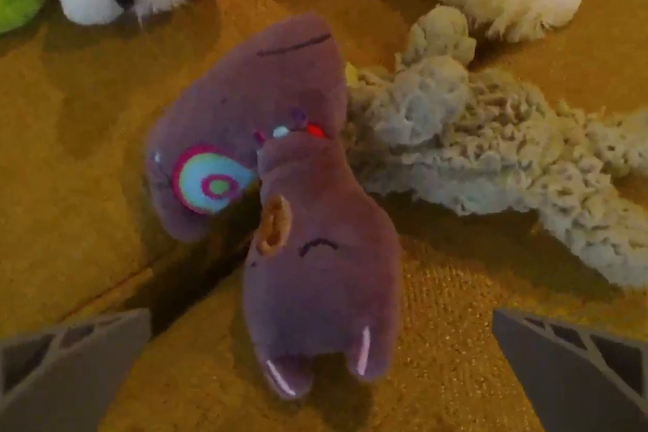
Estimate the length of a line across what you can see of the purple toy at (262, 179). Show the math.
Physical span ≈ 8.7 cm
Edge pixels: (224, 56), (317, 354)
Apparent span = √((317 − 224)² + (354 − 56)²) = 312 px
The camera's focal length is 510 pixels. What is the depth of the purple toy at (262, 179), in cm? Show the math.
Distance = focal length × physical span ÷ apparent span = 510 × 8.7 ÷ 312 = 14.2 cm
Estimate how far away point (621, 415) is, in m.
0.068
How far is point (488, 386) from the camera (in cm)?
14.4
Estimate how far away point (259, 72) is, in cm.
14.2
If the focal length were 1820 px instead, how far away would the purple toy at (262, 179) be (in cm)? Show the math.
Distance = focal length × physical span ÷ apparent span = 1820 × 8.7 ÷ 312 = 50.7 cm
